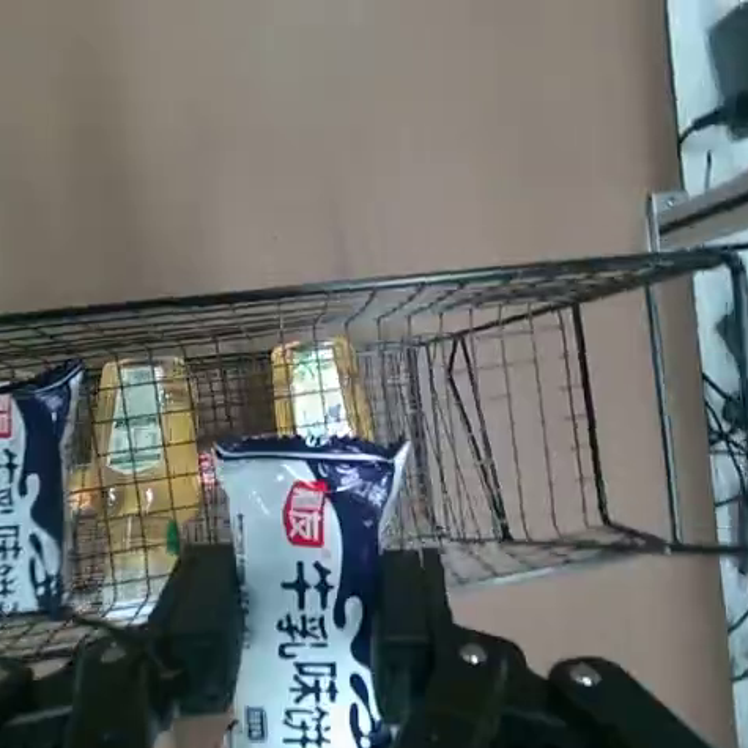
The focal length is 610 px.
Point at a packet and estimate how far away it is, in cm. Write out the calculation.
Pixel: (0, 440)
Edges: (8, 385), (8, 611)
Size in the image = 611 - 385 = 226 px
Actual size ≈ 7.9 cm
Distance = focal length · actual size / size in the image = 610 · 7.9 / 226 = 21.3 cm
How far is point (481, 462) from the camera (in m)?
0.61
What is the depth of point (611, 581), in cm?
63.4
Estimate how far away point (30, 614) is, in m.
0.21
